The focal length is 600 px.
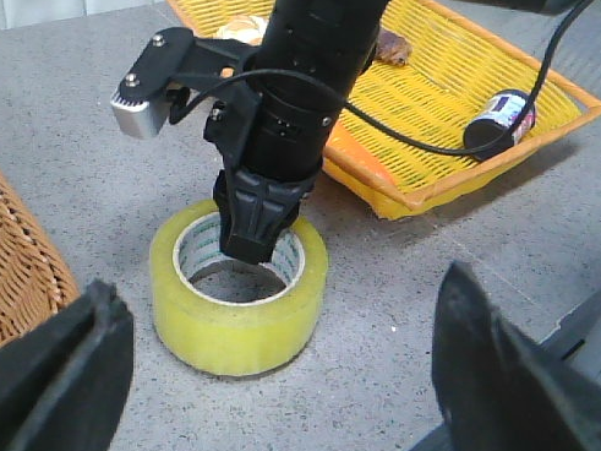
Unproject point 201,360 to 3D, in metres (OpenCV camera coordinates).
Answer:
(-0.060, 0.081, 0.367)

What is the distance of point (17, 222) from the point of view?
371mm

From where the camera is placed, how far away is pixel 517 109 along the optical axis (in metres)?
0.56

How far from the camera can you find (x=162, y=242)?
0.39m

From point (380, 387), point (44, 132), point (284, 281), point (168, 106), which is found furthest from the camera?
point (44, 132)

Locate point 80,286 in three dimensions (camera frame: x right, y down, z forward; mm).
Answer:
(-153, 42, 419)

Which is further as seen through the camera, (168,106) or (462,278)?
(168,106)

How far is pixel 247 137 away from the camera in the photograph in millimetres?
330

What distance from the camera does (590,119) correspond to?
548 millimetres

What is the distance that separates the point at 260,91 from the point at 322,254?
5.04 inches

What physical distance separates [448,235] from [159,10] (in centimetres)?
49.7

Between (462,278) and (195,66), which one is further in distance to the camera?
(195,66)

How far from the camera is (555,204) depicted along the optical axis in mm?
547

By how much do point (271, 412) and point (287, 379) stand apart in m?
0.03

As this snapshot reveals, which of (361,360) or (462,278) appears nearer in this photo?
(462,278)

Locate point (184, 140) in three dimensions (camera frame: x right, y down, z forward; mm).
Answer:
(-110, -80, 562)

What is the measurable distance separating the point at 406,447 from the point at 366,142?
0.998 ft

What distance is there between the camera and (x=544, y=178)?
0.57 meters

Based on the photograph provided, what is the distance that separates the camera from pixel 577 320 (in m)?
0.47

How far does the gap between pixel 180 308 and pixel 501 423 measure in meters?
0.28

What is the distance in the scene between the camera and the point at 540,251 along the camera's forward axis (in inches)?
19.52

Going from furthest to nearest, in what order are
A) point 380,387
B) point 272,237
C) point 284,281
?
point 284,281
point 380,387
point 272,237

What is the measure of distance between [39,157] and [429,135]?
0.37 metres
